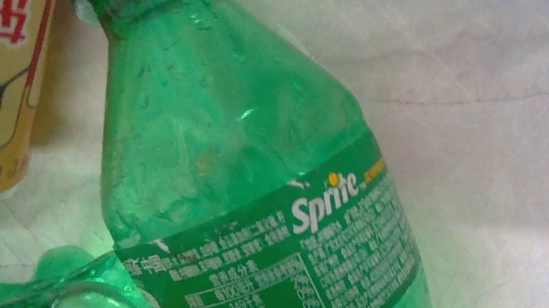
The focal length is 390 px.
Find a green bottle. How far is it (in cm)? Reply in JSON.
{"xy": [256, 221], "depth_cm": 7.0}
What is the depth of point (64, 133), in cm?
12.2
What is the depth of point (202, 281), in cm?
7.2
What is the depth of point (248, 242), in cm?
7.1
